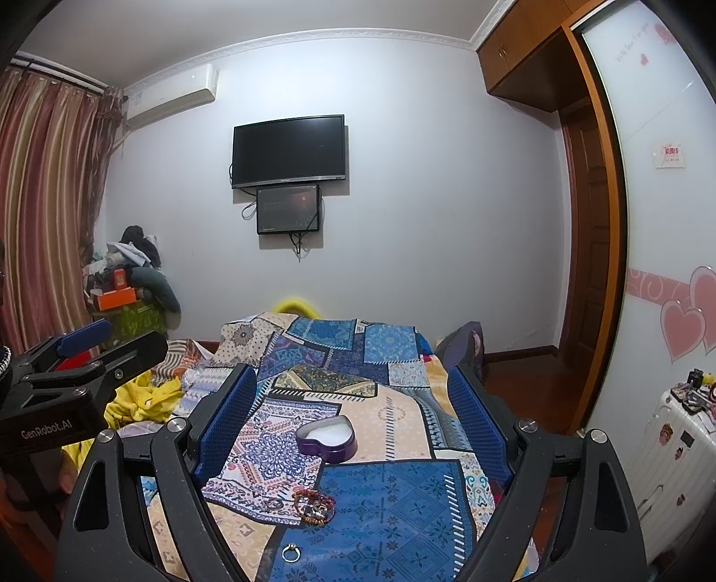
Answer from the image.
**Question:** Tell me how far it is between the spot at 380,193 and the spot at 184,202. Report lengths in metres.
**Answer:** 1.37

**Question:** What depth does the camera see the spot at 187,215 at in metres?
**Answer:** 1.66

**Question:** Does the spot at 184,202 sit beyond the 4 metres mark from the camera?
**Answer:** no

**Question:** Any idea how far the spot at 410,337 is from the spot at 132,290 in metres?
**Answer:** 1.66

